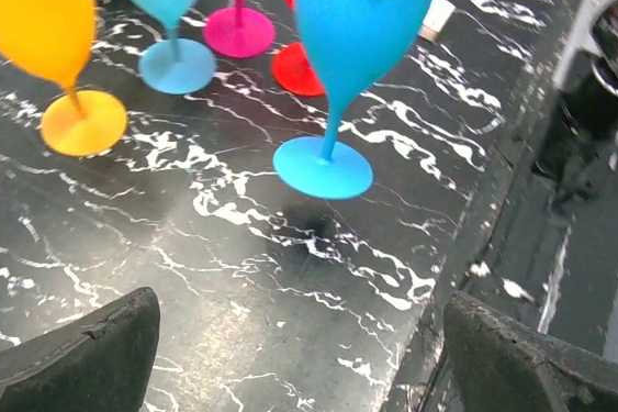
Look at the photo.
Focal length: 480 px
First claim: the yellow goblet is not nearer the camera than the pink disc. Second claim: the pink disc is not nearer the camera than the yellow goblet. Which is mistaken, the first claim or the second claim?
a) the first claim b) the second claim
a)

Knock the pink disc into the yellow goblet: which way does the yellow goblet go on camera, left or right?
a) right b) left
b)

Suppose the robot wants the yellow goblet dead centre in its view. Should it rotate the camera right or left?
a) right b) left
b)

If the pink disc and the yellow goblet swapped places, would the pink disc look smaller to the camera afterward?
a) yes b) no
b)

